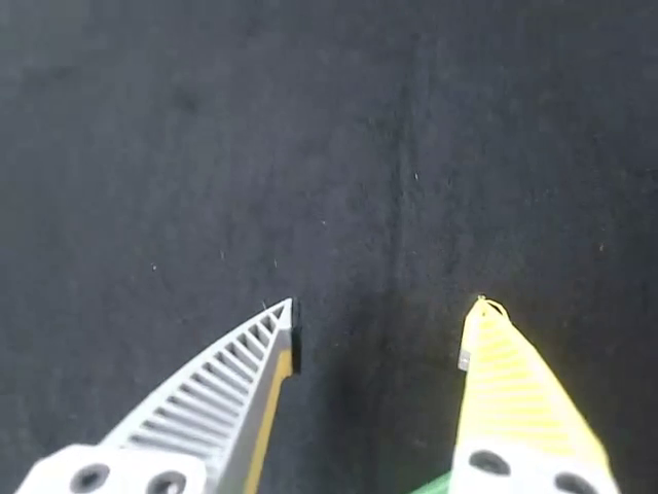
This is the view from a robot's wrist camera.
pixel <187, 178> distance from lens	154 mm.
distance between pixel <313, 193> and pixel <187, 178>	43 mm.
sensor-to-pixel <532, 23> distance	151 mm.
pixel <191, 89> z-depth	164 mm.
